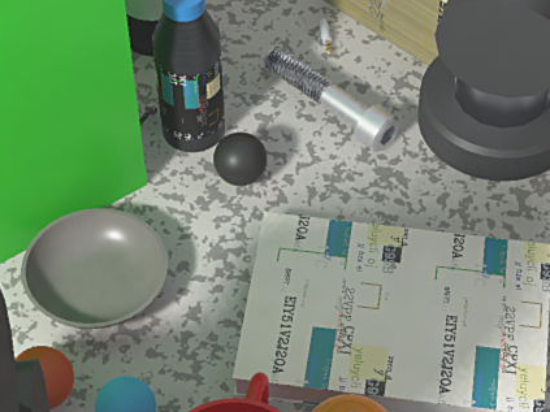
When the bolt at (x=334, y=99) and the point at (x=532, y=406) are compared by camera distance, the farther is the bolt at (x=334, y=99).
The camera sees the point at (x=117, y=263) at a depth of 105.9cm.
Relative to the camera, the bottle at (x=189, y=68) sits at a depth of 105.3cm.
